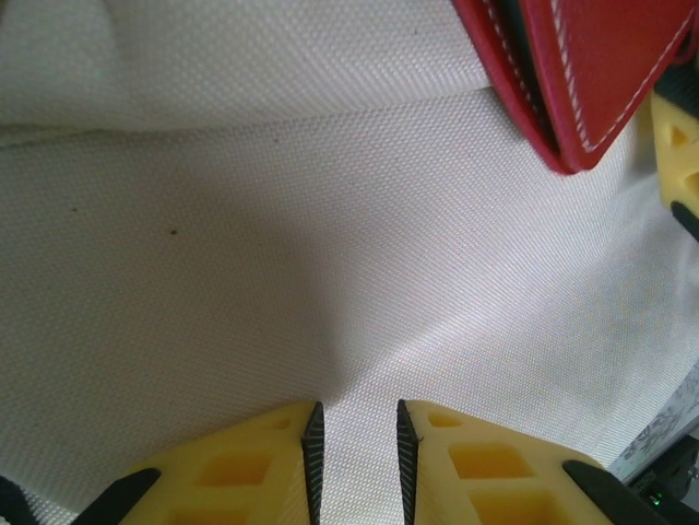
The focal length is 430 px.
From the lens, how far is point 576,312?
0.448ft

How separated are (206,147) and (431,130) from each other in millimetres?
42

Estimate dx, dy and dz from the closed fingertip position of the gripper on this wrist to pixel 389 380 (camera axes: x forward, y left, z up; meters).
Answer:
(0.005, -0.007, 0.007)

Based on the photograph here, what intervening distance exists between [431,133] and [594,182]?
0.209 feet

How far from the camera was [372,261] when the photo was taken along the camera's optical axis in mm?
85

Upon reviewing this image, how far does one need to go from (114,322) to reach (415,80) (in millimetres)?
59

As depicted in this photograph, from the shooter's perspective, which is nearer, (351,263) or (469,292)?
(351,263)

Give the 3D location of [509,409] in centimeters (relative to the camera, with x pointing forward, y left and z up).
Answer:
(12.6, -4.6, -4.3)

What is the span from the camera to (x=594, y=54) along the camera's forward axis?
7.2 centimetres

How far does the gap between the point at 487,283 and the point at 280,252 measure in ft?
0.19

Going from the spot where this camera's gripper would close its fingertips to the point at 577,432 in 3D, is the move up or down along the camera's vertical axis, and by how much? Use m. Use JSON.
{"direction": "down", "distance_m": 0.023}

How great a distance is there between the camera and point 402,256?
8.8cm

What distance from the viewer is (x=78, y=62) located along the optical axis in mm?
45

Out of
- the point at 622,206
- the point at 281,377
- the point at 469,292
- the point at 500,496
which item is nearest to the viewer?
the point at 500,496

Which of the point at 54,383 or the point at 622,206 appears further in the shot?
the point at 622,206

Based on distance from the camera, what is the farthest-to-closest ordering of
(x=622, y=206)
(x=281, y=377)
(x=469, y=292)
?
1. (x=622, y=206)
2. (x=469, y=292)
3. (x=281, y=377)

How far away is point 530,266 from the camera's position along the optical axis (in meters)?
0.12

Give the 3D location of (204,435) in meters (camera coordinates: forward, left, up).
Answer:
(0.076, 0.027, -0.031)

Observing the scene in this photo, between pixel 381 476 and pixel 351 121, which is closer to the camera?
pixel 351 121

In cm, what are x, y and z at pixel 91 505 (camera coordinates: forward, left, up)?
(5.6, 3.5, -3.2)

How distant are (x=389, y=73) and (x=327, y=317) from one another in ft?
0.15

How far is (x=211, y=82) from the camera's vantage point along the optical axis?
0.05 metres

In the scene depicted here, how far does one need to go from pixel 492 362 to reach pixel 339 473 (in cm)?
5.2

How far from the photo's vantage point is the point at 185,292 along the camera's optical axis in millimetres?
69

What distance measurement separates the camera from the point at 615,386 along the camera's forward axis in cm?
15.2

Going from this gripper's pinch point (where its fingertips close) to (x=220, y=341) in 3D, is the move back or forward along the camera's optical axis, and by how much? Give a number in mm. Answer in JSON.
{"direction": "back", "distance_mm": 20}

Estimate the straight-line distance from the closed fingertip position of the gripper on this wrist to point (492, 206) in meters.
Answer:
0.06
